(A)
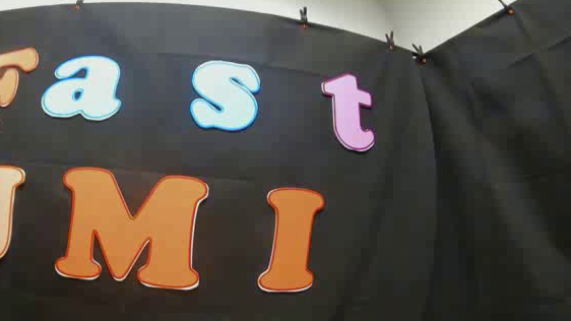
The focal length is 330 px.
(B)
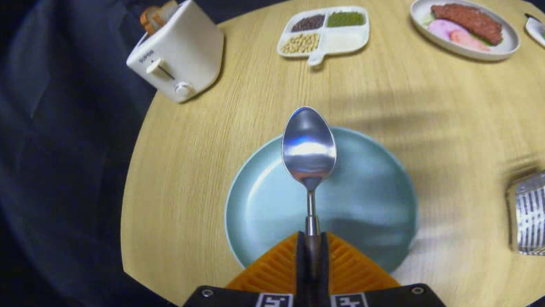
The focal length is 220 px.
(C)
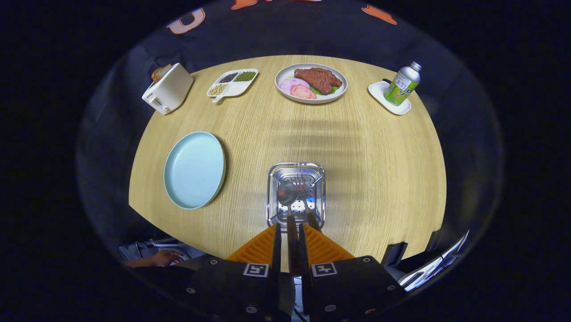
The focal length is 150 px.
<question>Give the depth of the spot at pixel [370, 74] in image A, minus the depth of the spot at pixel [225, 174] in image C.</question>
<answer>869 millimetres.</answer>
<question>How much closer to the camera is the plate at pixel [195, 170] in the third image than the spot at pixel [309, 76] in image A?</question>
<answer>733 millimetres.</answer>
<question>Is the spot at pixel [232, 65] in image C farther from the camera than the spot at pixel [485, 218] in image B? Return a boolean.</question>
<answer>True</answer>
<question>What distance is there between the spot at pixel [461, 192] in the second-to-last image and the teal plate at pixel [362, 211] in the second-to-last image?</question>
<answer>Approx. 114 millimetres.</answer>
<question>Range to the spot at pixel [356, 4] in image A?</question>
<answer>Approx. 1868 millimetres.</answer>
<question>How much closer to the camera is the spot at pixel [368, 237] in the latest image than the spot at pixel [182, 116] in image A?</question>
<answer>600 millimetres.</answer>
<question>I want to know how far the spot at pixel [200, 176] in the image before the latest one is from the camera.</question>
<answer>Approx. 350 millimetres.</answer>
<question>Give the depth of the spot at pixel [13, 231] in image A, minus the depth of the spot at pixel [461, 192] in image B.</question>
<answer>422 millimetres.</answer>
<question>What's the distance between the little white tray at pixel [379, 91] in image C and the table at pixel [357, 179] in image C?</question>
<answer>Approx. 331 millimetres.</answer>
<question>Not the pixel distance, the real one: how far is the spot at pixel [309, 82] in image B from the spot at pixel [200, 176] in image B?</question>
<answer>Approx. 240 millimetres.</answer>
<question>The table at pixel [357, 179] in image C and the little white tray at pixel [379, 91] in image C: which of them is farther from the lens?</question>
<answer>The little white tray.</answer>
